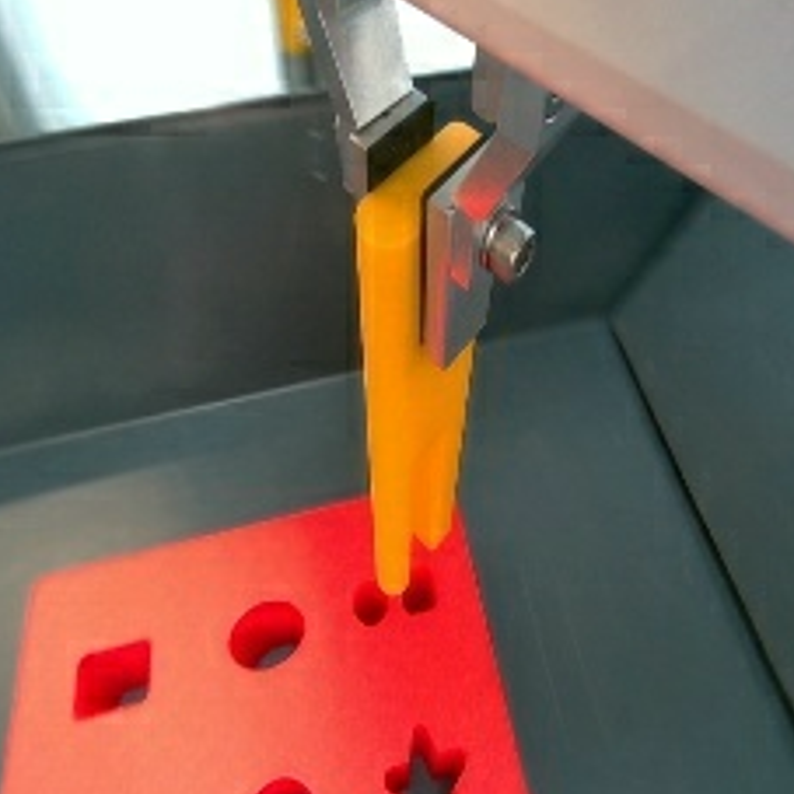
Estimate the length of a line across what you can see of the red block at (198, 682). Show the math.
Actual size ≈ 23.1 cm
Opposite edges: (19, 682), (498, 682)
Size in pixels = 498 - 19 = 479 px
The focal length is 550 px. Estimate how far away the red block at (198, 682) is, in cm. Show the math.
Distance = focal length · actual size / size in pixels = 550 · 23.1 / 479 = 26.5 cm
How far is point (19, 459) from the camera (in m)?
0.377
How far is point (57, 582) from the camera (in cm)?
28.5
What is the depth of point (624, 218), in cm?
38.8
